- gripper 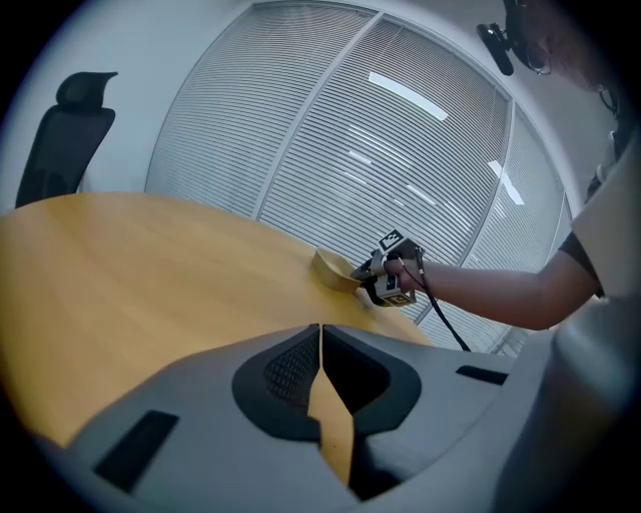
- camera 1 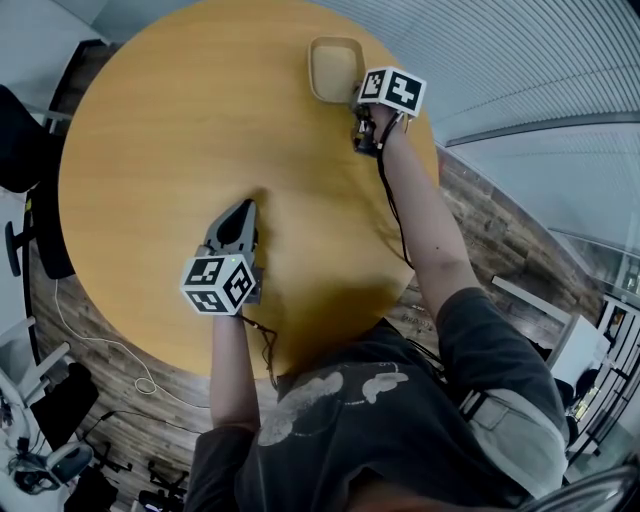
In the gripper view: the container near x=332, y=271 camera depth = 38 centimetres
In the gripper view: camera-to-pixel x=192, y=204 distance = 45 centimetres
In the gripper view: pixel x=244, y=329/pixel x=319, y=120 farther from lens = Pixel x=319, y=120
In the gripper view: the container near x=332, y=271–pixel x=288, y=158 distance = 59 centimetres
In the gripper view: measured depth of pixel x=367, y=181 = 65 centimetres
